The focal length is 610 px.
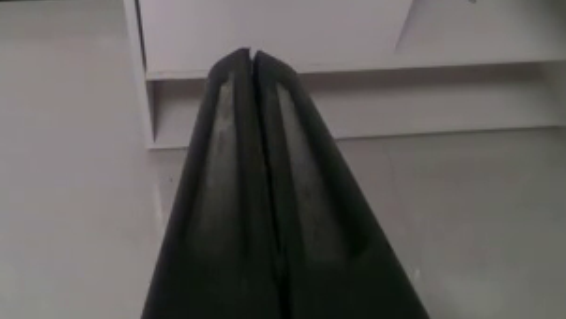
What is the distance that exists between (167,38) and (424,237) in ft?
1.046

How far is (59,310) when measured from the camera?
21.21 inches

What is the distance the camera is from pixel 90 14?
692mm

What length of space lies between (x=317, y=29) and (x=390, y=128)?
0.204 metres

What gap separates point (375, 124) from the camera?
26.44 inches

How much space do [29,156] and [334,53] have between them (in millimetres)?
325

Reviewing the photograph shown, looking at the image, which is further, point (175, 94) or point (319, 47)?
point (175, 94)

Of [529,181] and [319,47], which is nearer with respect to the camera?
[319,47]

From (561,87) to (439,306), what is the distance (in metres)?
0.285

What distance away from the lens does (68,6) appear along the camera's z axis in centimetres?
69.2

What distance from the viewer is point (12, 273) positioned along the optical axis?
0.547 m

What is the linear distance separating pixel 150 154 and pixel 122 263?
0.118 metres

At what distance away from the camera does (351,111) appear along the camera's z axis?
670mm

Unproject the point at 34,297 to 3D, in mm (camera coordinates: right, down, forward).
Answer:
(-226, 125, 540)

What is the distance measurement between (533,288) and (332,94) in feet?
0.870

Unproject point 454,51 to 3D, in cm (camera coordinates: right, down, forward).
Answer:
(15.2, -9.9, 56.9)

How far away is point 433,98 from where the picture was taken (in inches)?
27.24

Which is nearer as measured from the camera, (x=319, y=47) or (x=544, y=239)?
(x=319, y=47)

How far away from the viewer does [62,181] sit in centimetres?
59.6

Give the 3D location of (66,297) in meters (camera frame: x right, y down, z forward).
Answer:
(-0.197, 0.125, 0.545)

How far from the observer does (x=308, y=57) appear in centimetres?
53.2
